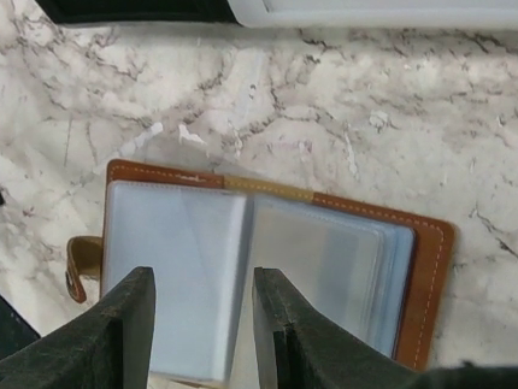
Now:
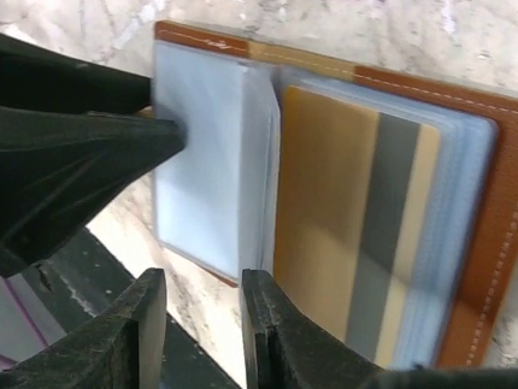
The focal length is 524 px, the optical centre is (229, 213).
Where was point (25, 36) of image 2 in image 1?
[6, 160]
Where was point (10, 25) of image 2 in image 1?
out of view
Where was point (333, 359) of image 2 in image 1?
on the gripper
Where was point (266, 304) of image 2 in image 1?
on the gripper
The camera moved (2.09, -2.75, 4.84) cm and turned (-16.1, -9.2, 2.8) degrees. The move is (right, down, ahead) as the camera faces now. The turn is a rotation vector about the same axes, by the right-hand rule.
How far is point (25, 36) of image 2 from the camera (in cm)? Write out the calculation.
Same point in image 1: (6, 160)
Lens distortion: small
With the camera's turn undone = (6, 160) rotated by (16.1, 9.2, -2.8) degrees = (83, 19)
Shift in x = 83 − 25 = 58 px
Pixels from centre = 83 − 229 = -146 px
Depth = (focal length × move right − pixels from centre × move ahead) / shift = (524 × 2.09 − (-146) × 4.84) / 58 = (1095.16 − (-706.64)) / 58 = 1801.8 / 58 = 31.1 cm
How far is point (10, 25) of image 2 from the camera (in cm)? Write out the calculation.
Same point in image 1: out of view, so can't triangulate
Estimated depth ≈ 32.6 cm
